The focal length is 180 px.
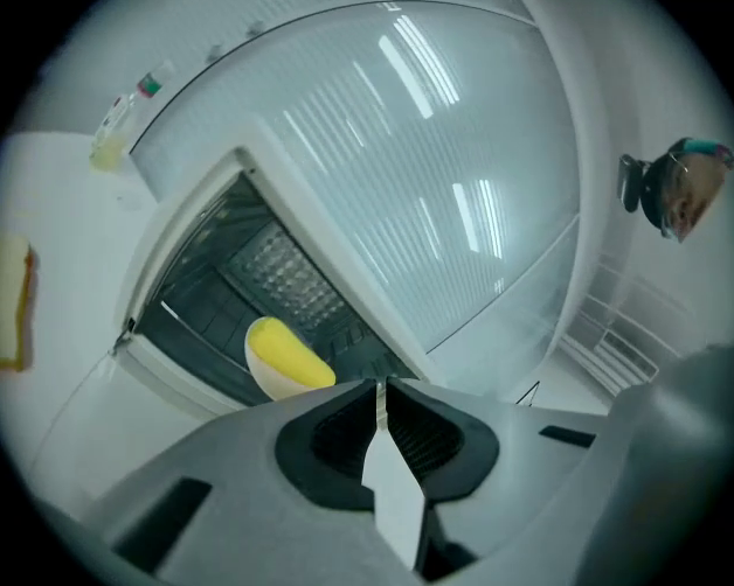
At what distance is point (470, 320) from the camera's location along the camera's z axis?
0.667 metres

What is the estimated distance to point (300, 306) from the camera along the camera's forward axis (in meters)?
0.415

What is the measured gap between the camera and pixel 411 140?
1.069 feet

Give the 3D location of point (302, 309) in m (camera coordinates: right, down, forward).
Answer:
(-0.160, 0.042, 0.420)

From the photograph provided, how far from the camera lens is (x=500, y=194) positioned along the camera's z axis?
0.441 metres

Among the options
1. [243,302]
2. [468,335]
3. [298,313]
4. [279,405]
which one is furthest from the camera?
[468,335]

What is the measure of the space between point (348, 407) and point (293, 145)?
1.421 feet

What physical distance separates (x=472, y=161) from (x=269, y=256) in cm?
58.0

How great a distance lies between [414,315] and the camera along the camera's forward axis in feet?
1.842

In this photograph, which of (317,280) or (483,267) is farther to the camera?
(483,267)

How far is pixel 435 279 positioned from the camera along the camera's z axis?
0.520 metres

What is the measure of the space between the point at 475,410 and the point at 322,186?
0.414m

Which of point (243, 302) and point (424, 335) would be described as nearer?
point (243, 302)

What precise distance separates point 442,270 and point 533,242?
0.541 meters

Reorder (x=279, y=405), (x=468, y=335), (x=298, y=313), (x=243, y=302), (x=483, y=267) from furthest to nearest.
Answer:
(x=468, y=335)
(x=483, y=267)
(x=298, y=313)
(x=243, y=302)
(x=279, y=405)

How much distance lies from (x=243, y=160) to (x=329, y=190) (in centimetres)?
28.0

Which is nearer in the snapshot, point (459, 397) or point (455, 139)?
point (459, 397)

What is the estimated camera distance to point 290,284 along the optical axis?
0.386 m

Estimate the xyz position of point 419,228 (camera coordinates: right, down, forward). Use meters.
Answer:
(0.135, -0.170, 0.431)

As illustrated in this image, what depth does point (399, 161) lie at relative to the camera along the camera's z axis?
0.345m

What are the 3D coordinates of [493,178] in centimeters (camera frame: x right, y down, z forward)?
(38.9, -35.9, 41.1)

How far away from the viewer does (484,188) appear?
421mm

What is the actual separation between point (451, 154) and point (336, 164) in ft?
0.984
